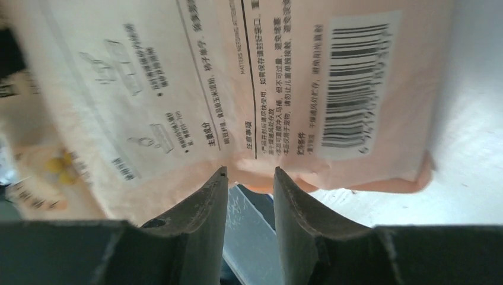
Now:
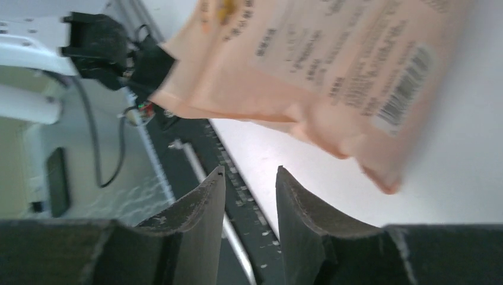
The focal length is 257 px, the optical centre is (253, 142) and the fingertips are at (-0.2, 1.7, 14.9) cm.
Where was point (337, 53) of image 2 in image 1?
[223, 103]
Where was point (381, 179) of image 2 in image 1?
[395, 179]
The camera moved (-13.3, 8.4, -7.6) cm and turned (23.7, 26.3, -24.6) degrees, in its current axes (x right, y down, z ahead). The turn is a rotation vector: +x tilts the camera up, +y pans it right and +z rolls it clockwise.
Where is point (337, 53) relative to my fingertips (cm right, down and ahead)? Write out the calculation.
Same point in image 1: (223, 103)
Lens distortion: small
Without the rotation = (223, 103) rotated by (-23.7, -26.3, 24.6) degrees = (87, 172)
Shift in x = 87 − 337 = -250 px
Pixels from centre = 87 − 253 = -166 px
Depth = (focal length × move right − pixels from centre × move ahead) / shift = (257 × (-13.3) − (-166) × (-7.6)) / (-250) = (-3418.1 − 1261.6) / (-250) = -4679.7 / (-250) = 18.7 cm
Right of the camera ≈ 6.2 cm
Down from the camera ≈ -6.6 cm
From the fingertips = (right, down, depth) − fingertips = (6.2, -6.6, 18.7) − (-0.2, 1.7, 14.9) = (6.4, -8.3, 3.8) cm
Between the fingers? no
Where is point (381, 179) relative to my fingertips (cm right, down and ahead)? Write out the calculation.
Same point in image 1: (395, 179)
Lens distortion: small
Without the rotation = (395, 179) rotated by (-23.7, -26.3, 24.6) degrees = (227, 325)
Shift in x = 227 − 381 = -154 px
Pixels from centre = 227 − 253 = -26 px
Depth = (focal length × move right − pixels from centre × move ahead) / shift = (257 × (-13.3) − (-26) × (-7.6)) / (-154) = (-3418.1 − 197.6) / (-154) = -3615.7 / (-154) = 23.5 cm
Right of the camera = (x − centre x) × depth / focal length = (381 − 253) × 23.5 / 257 = 11.7 cm
Down from the camera = (y − centre y) × depth / focal length = (179 − 142) × 23.5 / 257 = 3.4 cm
From the fingertips = (right, down, depth) − fingertips = (11.7, 3.4, 23.5) − (-0.2, 1.7, 14.9) = (11.9, 1.7, 8.6) cm
Between the fingers? no
